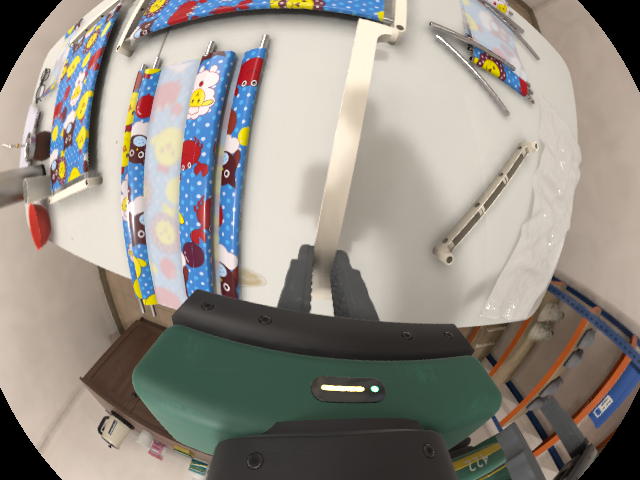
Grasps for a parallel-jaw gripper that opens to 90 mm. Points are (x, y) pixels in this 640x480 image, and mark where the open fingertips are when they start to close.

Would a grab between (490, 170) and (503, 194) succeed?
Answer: Yes

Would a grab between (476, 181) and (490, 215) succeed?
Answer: Yes

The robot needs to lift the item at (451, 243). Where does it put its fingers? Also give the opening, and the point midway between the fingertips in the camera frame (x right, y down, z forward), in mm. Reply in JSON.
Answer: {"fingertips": [[484, 178], [495, 203]], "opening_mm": 45, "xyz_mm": [253, -72, 239]}

